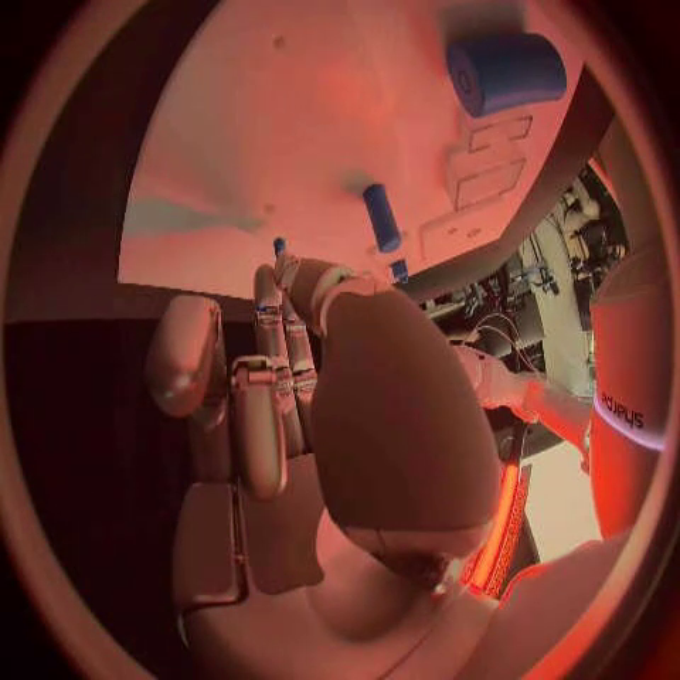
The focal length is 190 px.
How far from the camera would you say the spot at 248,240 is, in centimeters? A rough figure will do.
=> roughly 14 cm
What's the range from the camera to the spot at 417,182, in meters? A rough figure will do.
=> roughly 0.13 m
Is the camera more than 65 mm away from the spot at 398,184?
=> yes
